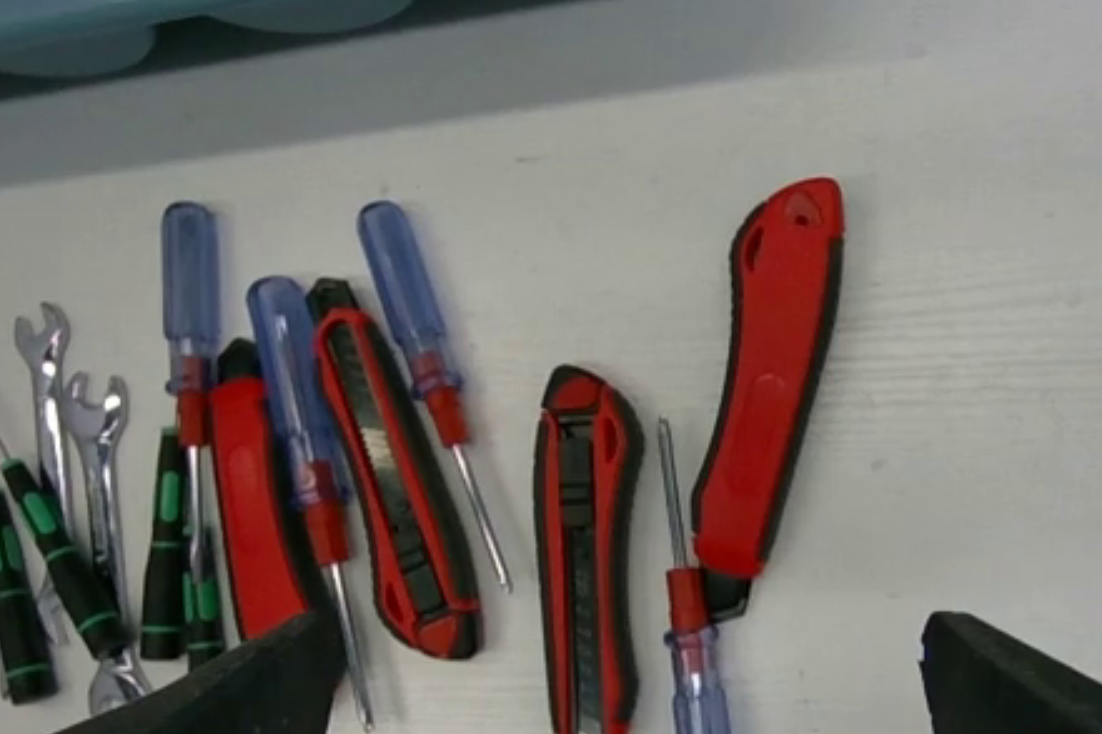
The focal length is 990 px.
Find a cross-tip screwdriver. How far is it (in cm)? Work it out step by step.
Location: (399, 266)
Edges: (377, 204), (501, 588)
Span in pixels = √((501 - 377)² + (588 - 204)²) = 404 px
Actual span ≈ 15.8 cm
Distance = focal length × actual span / span in pixels = 990 × 15.8 / 404 = 38.7 cm
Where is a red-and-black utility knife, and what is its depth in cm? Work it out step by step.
Location: (787, 241)
Edges: (730, 617), (799, 184)
Span in pixels = √((799 - 730)² + (617 - 184)²) = 438 px
Actual span ≈ 15.4 cm
Distance = focal length × actual span / span in pixels = 990 × 15.4 / 438 = 34.8 cm
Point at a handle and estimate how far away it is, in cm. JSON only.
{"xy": [26, 647], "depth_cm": 42.0}
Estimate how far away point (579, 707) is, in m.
0.358
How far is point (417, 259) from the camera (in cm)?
38.6
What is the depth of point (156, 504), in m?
0.408
